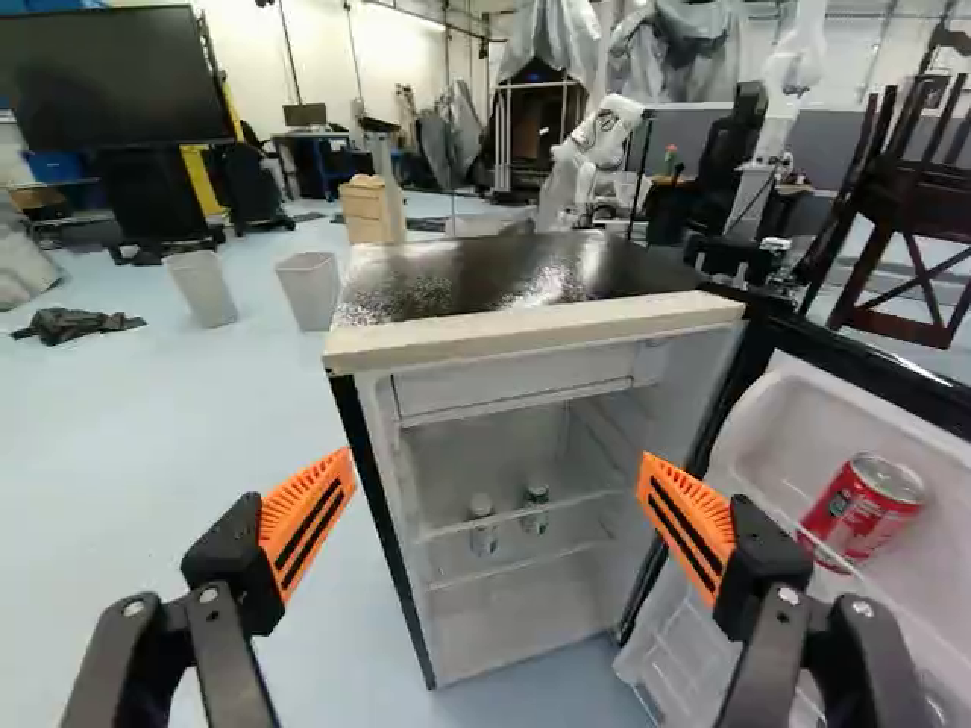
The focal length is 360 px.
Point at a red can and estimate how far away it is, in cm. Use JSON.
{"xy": [862, 507], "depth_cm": 28.6}
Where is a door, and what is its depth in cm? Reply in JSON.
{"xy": [789, 419], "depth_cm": 37.8}
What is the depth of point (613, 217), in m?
2.48
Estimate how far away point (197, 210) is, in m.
3.43
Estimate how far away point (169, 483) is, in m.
1.19
